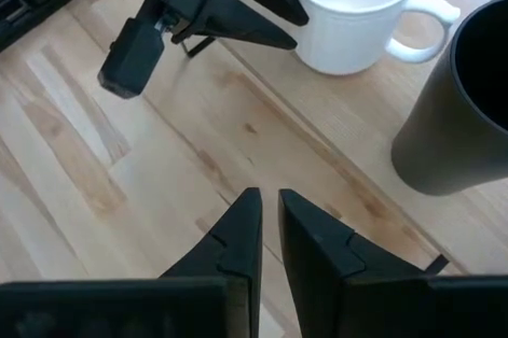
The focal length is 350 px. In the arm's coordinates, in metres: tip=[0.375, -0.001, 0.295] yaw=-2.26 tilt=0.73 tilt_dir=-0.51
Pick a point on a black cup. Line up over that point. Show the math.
Black cup: pixel (505, 92)
Where the gripper would land: (296, 256)
Error right in the picture ~ 0.128 m
Error up in the picture ~ 0.080 m
Picture right, in the arm's axes = (cos(yaw), sin(yaw)) = (cos(-2.26), sin(-2.26)) = (-0.636, -0.772)
Picture up, in the arm's axes = (-sin(yaw), cos(yaw)) = (0.772, -0.636)
Move = error right * picture right + error up * picture up = 0.128 * (-0.636, -0.772) + 0.080 * (0.772, -0.636) = (-0.020, -0.150) m
Target = tip + move = (0.375, -0.001) + (-0.020, -0.150) = (0.355, -0.151) m
Length of the move = sqrt((-0.020)**2 + (-0.150)**2) = 0.151 m
Lined up to begin with (within 0.02 m)? 0.151 >= 0.02, so no
